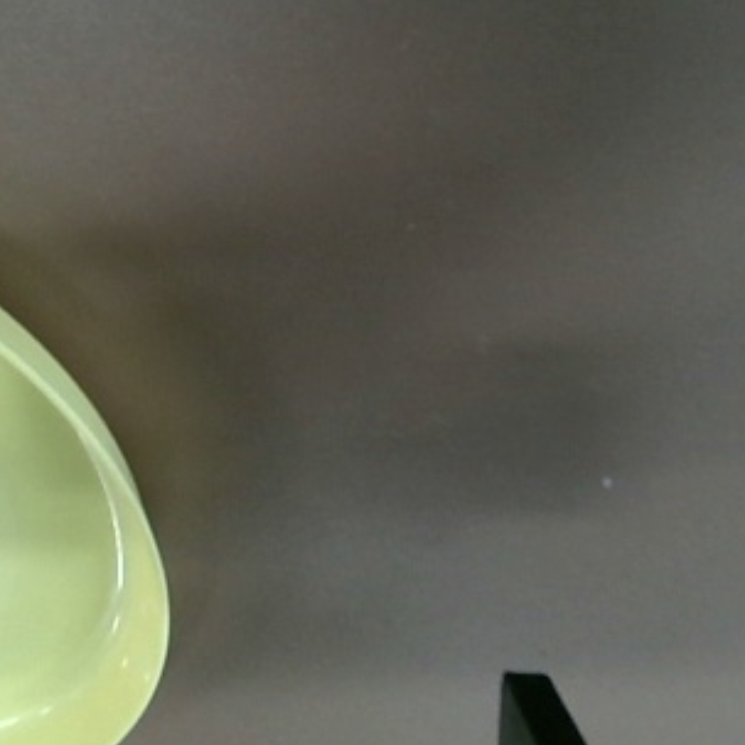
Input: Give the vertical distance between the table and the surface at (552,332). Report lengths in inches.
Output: 0.0
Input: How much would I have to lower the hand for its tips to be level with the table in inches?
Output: 1.7
